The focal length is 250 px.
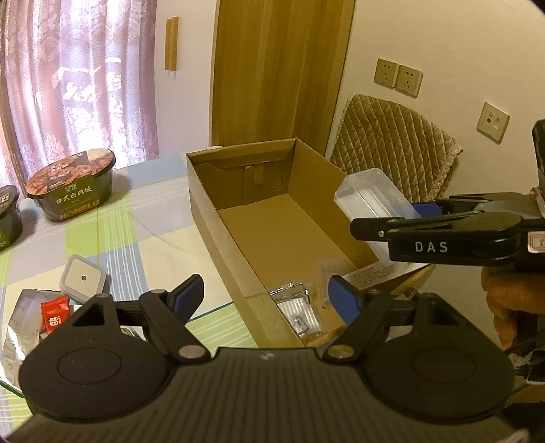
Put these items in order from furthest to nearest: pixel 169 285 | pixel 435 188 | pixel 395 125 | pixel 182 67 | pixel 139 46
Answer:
pixel 139 46 → pixel 182 67 → pixel 395 125 → pixel 435 188 → pixel 169 285

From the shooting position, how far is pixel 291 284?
0.359m

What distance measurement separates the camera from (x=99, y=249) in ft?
1.189

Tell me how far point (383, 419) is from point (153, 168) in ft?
2.095

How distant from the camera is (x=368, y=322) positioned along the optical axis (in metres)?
0.073

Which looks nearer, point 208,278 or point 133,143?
point 208,278

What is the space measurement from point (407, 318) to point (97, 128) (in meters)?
1.527

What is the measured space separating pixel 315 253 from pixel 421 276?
8.03 inches

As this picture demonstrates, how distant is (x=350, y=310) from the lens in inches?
4.23

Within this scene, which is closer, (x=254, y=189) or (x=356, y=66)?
(x=254, y=189)

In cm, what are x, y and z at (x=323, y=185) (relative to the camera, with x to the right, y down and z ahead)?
(9.7, -5.4, 42.7)

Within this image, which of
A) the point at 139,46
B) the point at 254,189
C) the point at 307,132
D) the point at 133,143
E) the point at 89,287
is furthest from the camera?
the point at 133,143

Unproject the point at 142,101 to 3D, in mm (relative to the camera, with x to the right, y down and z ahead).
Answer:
(-683, -635, 1165)

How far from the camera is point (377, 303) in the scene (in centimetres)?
8.6

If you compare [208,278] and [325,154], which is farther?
[325,154]

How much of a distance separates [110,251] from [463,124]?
0.877m

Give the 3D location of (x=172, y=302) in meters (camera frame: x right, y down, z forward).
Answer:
(-0.041, 0.036, 0.099)

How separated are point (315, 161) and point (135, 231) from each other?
341 mm

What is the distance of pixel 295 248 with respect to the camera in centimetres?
42.4

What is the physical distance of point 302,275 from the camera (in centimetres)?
38.0

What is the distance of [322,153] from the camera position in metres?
0.996

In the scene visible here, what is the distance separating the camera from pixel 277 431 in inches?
1.40

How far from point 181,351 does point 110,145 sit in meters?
1.520
